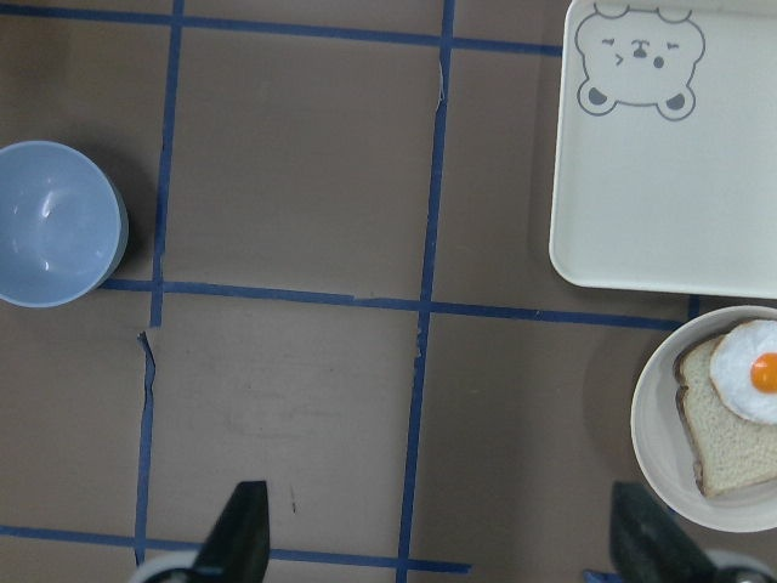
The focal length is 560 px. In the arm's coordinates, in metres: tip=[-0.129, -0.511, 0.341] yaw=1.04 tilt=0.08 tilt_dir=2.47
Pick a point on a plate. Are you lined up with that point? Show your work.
Plate: at (664, 456)
Spot straight below the gripper: (405, 342)
Gap right in the image ≈ 0.230 m
Gap up in the image ≈ -0.106 m
Image right, in the arm's axes = (cos(yaw), sin(yaw)) = (cos(1.04), sin(1.04)) = (0.506, 0.862)
Image up, in the arm's axes = (-sin(yaw), cos(yaw)) = (-0.862, 0.506)
Move = gap right · image right + gap up · image up = 0.230 · (0.506, 0.862) + (-0.106) · (-0.862, 0.506) = (0.208, 0.145) m
Goal = tip + move = (-0.129, -0.511) + (0.208, 0.145) = (0.079, -0.366) m
Distance to move = √(0.208² + 0.145²) = 0.254 m
Lined up (within 0.02 m)? 0.254 ≥ 0.02, so no
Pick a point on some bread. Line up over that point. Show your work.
Bread: at (735, 450)
Spot straight below the gripper: (405, 342)
Gap right in the image ≈ 0.285 m
Gap up in the image ≈ -0.097 m
Image right, in the arm's axes = (cos(yaw), sin(yaw)) = (cos(1.04), sin(1.04)) = (0.506, 0.862)
Image up, in the arm's axes = (-sin(yaw), cos(yaw)) = (-0.862, 0.506)
Move = gap right · image right + gap up · image up = 0.285 · (0.506, 0.862) + (-0.097) · (-0.862, 0.506) = (0.228, 0.197) m
Goal = tip + move = (-0.129, -0.511) + (0.228, 0.197) = (0.099, -0.314) m
Distance to move = √(0.228² + 0.197²) = 0.301 m
Already lined up (within 0.02 m)? 0.301 ≥ 0.02, so no
